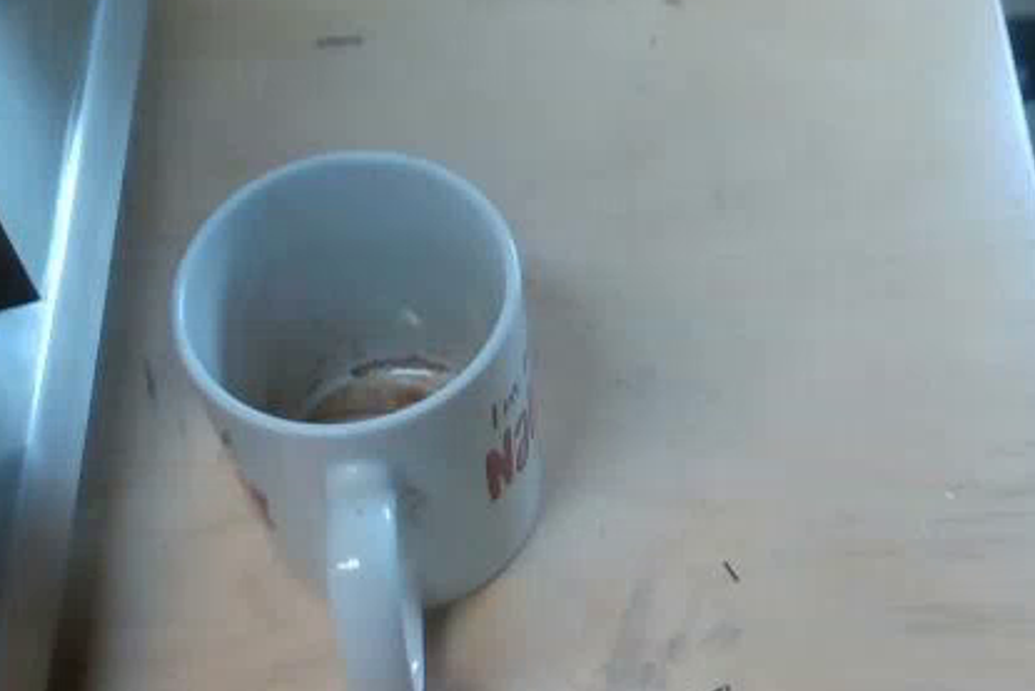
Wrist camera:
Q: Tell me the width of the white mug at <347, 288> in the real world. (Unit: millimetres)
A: Looks like 76 millimetres.
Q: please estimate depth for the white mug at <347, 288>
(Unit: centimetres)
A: It's 40 centimetres away.
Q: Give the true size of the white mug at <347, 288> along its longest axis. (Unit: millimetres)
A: Roughly 120 millimetres.
